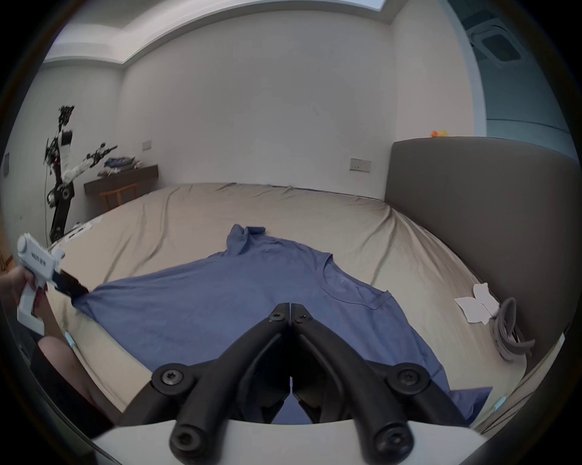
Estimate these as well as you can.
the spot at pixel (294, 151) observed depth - 50.1 in.
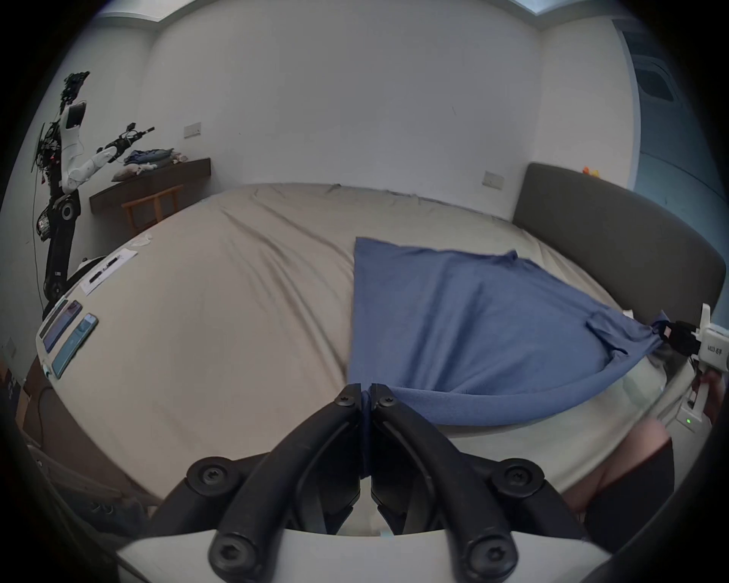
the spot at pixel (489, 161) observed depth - 44.7 in.
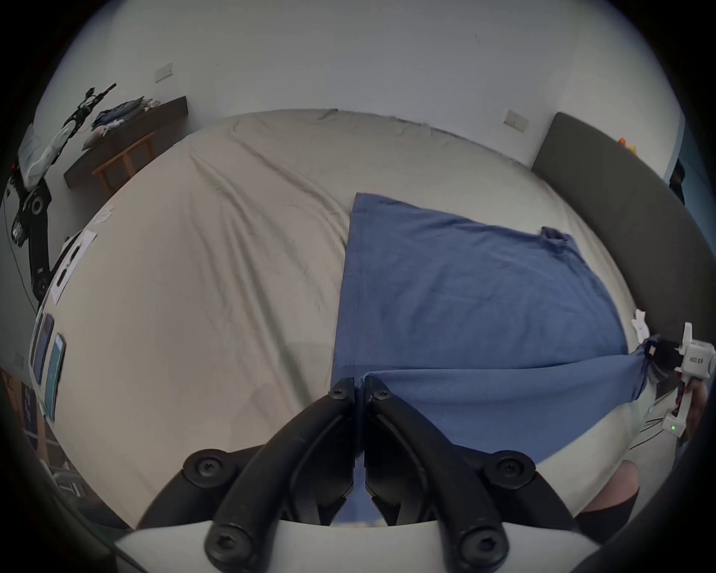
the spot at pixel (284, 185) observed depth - 13.9 in.
